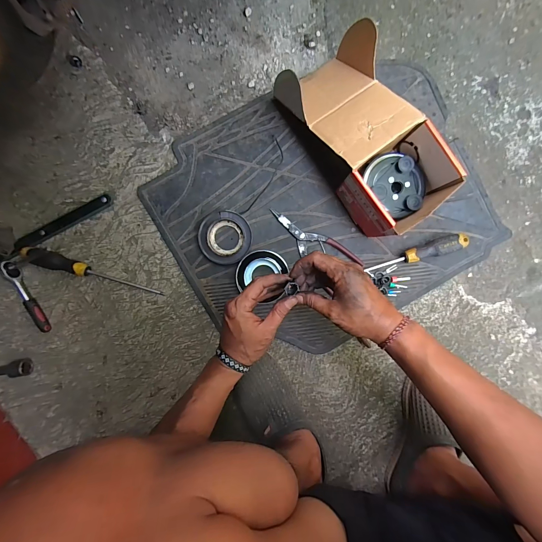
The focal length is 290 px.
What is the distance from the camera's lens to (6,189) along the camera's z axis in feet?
1.726

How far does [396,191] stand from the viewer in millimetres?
501

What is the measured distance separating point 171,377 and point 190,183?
0.371 meters

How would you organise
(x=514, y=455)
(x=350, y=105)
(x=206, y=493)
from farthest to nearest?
(x=350, y=105), (x=514, y=455), (x=206, y=493)

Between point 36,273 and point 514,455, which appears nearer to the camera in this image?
point 514,455

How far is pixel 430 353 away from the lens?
31.4cm

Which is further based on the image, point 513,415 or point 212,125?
point 212,125

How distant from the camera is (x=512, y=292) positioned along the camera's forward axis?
0.568 meters

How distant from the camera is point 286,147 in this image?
1.728ft

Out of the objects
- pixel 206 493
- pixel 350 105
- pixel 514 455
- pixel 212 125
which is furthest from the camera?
pixel 212 125

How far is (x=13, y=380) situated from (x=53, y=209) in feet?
1.098

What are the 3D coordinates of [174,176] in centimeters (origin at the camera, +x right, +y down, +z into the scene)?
(-17.8, -17.4, 53.4)

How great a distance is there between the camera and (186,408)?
362 millimetres

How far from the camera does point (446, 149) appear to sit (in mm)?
441

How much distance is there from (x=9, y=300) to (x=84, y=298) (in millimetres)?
136

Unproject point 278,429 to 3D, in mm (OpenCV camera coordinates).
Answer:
(12, 257, 470)

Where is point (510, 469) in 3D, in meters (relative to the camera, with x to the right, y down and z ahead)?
(0.217, 0.180, 0.263)

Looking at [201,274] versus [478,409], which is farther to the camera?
[201,274]

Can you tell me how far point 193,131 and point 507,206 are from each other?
1.996ft

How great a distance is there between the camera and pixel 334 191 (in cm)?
52.7

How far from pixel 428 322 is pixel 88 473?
1.871 ft

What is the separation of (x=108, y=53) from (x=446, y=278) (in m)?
0.757

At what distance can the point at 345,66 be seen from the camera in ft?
1.646
